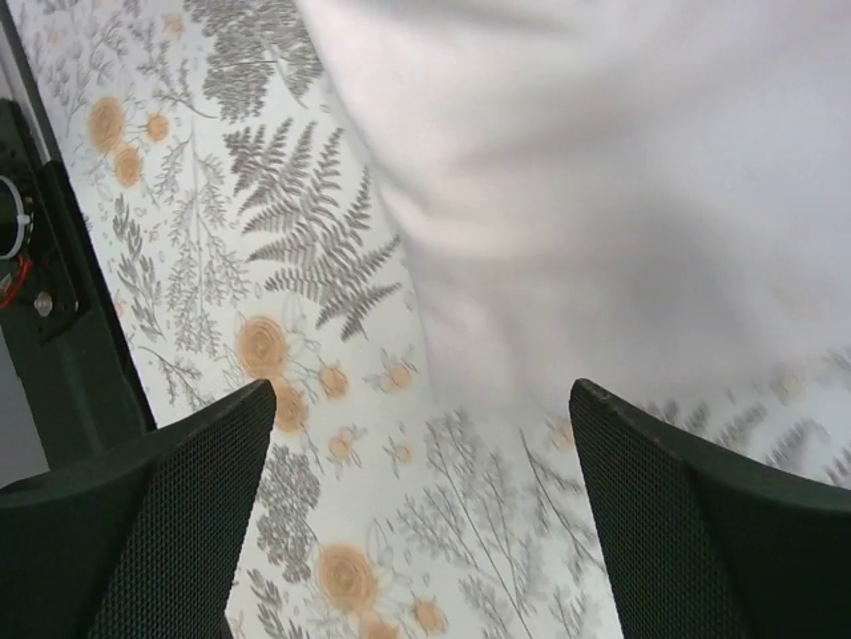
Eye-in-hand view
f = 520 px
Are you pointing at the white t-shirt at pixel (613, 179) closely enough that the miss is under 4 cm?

Nope.

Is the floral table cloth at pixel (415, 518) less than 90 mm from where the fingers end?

Nope.

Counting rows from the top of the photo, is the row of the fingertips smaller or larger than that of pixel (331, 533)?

Smaller.

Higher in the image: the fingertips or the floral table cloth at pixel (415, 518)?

The fingertips.

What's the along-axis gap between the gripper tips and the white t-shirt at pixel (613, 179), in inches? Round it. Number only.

5

